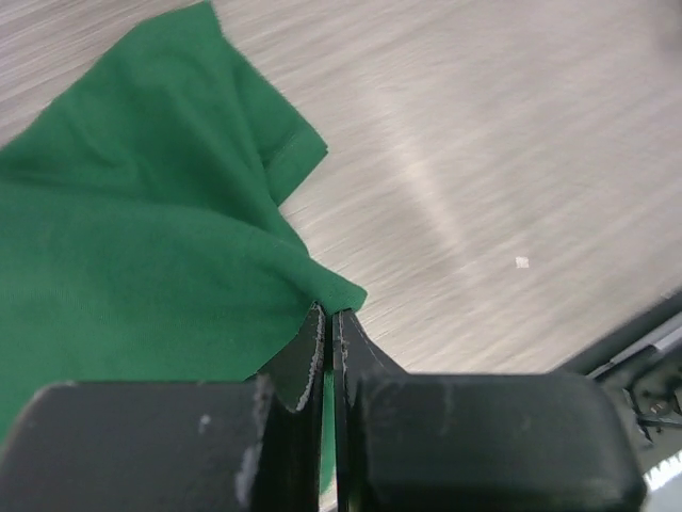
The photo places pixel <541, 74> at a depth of 11.9 inches.
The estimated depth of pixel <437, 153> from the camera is 11.6 inches.
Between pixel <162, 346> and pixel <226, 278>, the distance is 2.3 inches.
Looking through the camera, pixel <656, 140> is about 13.1 inches away.
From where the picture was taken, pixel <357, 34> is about 10.6 inches away.
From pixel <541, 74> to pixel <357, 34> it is 5.5 inches.
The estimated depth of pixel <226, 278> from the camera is 9.6 inches.
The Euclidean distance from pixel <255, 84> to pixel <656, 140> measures 12.5 inches.
